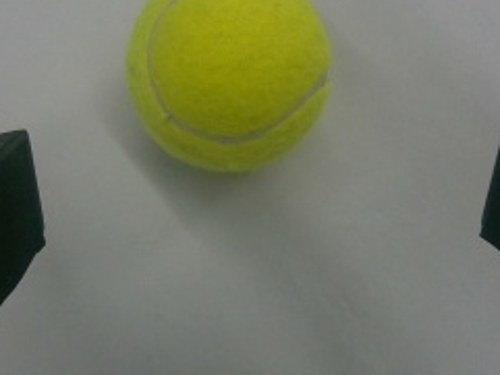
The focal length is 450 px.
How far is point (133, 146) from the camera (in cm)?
17.5
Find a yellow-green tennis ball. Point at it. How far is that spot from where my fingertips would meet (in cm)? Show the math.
Where the fingertips would meet: at (265, 179), depth ≈ 11.2 cm
Yellow-green tennis ball: at (229, 54), depth ≈ 11.8 cm
Ahead = object depth - fingertip depth = 11.8 - 11.2 = 0.6 cm
Right of the fingertips ≈ -0.9 cm
Down from the fingertips ≈ -3.2 cm
Total distance = √(ahead² + right² + down²) = √(0.6² + (-0.9)² + (-3.2)²) = 3.4 cm
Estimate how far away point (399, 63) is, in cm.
19.1
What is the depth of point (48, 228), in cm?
16.4
